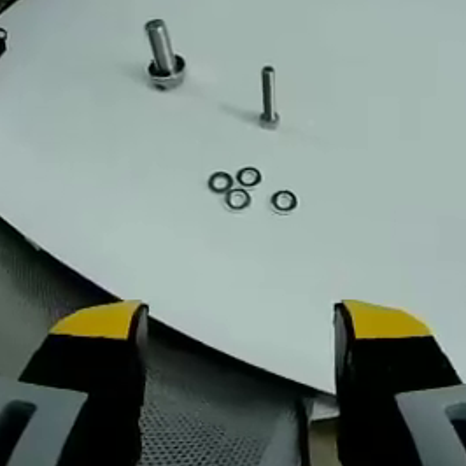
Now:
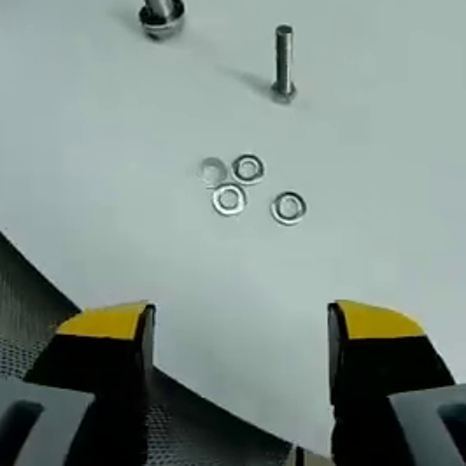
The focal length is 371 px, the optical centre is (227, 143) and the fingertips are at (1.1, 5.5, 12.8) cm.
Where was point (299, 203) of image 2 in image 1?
[291, 198]
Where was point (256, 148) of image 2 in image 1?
[253, 162]
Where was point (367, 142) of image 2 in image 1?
[340, 150]
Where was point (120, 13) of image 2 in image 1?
[128, 68]
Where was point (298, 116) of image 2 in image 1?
[286, 137]
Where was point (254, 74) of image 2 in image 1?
[245, 108]
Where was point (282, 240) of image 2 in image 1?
[282, 226]
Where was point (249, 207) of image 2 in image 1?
[252, 205]
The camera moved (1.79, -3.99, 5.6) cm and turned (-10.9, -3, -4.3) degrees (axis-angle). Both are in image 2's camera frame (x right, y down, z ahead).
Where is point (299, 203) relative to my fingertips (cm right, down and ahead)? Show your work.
Same point in image 1: (291, 198)
Lens distortion: small
Corrected for the turn = (291, 198) rotated by (10.9, 3, 4.3) degrees = (309, 133)
Disparity in y = 133 - 203 = -70 px
Pixels from centre = 133 - 143 = -10 px
Depth = (focal length * move down - pixels from centre * move ahead) / disparity = (371 * (-3.99) - (-10) * 5.6) / (-70) = (-1480.29 - (-56)) / (-70) = -1424.29 / (-70) = 20.3 cm
Right of the camera ≈ 4.1 cm
Down from the camera ≈ 3.4 cm
From the fingertips = (right, down, depth) - fingertips = (4.1, 3.4, 20.3) - (1.1, 5.5, 12.8) = (3.0, -2.1, 7.5) cm
Between the fingers? no
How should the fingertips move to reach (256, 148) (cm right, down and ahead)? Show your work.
Same point in image 1: (253, 162)
Lens distortion: small
Corrected for the turn = (253, 162) rotated by (10.9, 3, 4.3) degrees = (274, 94)
Disparity in y = 94 - 148 = -54 px
Pixels from centre = 94 - 143 = -49 px
Depth = (focal length * move down - pixels from centre * move ahead) / disparity = (371 * (-3.99) - (-49) * 5.6) / (-54) = (-1480.29 - (-274.4)) / (-54) = -1205.89 / (-54) = 22.3 cm
Right of the camera = (x - centre x) * depth / focal length = (256 - 227) * 22.3 / 371 = 1.7 cm
Down from the camera = (y - centre y) * depth / focal length = (148 - 143) * 22.3 / 371 = 0.3 cm
From the fingertips = (right, down, depth) - fingertips = (1.7, 0.3, 22.3) - (1.1, 5.5, 12.8) = (0.6, -5.2, 9.5) cm
Between the fingers? no
